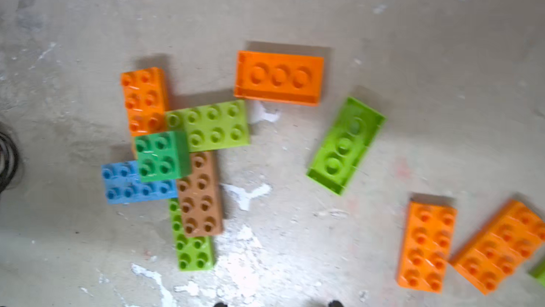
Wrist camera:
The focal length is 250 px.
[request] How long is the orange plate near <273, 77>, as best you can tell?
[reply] around 0.064 m
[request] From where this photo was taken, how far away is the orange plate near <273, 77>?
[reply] around 0.186 m
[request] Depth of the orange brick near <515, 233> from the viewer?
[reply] around 0.180 m
